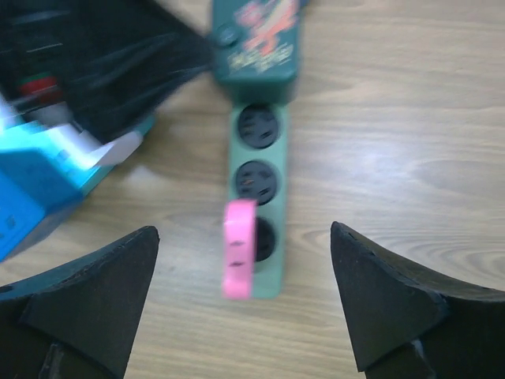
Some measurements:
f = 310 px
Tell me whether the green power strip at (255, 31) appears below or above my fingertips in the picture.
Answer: above
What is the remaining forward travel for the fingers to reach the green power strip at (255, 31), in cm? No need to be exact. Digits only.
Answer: 11
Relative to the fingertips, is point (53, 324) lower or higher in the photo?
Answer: lower
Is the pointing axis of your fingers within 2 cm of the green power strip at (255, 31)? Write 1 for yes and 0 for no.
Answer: 0
